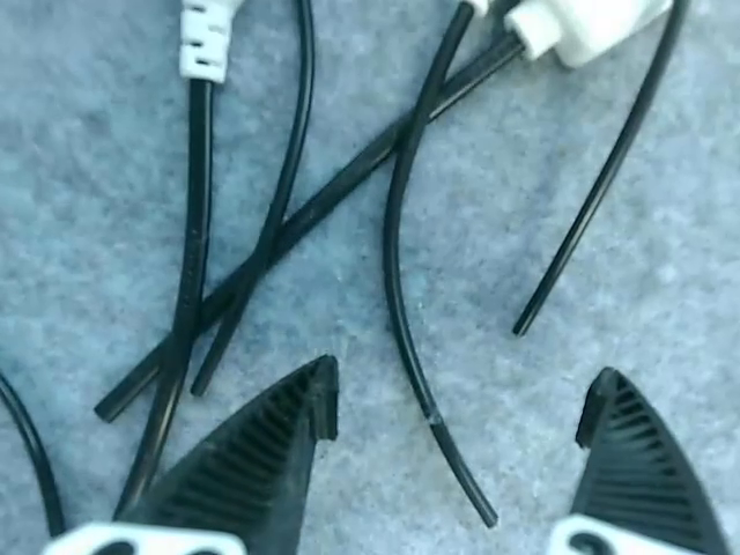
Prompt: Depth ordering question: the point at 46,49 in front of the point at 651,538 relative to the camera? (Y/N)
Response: N.

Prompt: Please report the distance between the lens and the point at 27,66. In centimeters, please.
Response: Approximately 11.6 cm.

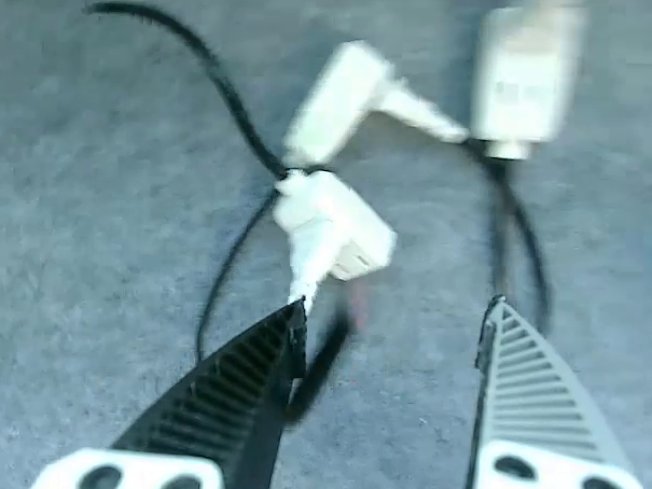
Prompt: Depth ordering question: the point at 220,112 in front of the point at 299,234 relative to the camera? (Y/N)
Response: N.

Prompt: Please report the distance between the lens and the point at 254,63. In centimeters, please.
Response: Approximately 23.7 cm.

